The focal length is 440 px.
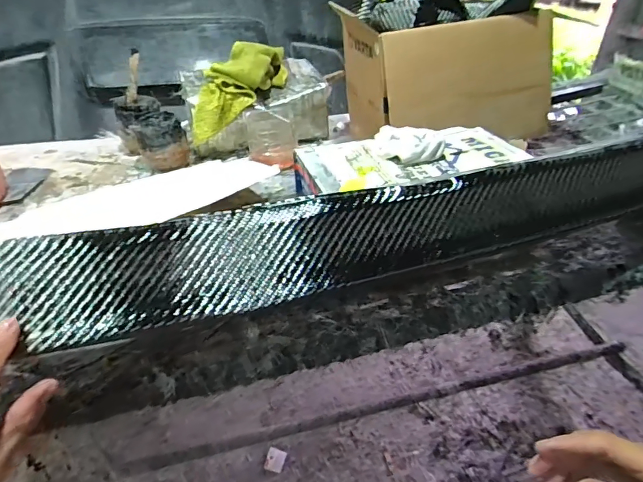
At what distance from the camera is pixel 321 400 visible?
4.055 feet

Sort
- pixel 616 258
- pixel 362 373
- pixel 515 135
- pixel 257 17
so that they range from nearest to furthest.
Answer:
pixel 616 258 → pixel 515 135 → pixel 362 373 → pixel 257 17

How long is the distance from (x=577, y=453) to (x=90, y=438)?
1.109 metres

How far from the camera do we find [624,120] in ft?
2.726

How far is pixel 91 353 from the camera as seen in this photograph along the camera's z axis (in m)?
0.392

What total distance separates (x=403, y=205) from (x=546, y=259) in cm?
21.0

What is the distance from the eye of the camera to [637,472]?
30.8cm

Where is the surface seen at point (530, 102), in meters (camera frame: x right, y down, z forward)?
(0.305, -0.203, 0.641)

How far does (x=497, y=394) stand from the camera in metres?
1.273

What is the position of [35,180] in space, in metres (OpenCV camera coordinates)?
(-0.463, -0.098, 0.712)

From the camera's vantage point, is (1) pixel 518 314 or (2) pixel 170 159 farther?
(2) pixel 170 159

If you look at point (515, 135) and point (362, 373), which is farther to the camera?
point (362, 373)

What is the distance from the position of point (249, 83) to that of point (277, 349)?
488 millimetres

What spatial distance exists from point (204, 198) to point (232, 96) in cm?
18.8

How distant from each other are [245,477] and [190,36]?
1362mm

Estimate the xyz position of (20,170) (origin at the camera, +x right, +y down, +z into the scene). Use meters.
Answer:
(-0.516, -0.122, 0.751)

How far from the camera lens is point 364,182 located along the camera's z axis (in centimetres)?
41.1

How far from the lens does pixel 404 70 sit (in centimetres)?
60.4

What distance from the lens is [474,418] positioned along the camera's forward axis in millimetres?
1188

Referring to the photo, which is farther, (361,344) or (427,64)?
(427,64)

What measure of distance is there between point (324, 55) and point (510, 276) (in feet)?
4.334

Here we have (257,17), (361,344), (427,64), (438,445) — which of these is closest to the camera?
(361,344)

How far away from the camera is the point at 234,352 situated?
0.389 meters
